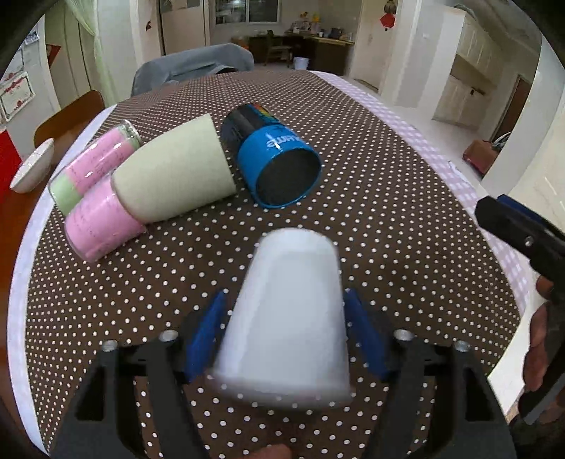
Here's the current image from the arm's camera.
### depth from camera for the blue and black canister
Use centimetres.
15

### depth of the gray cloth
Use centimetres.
56

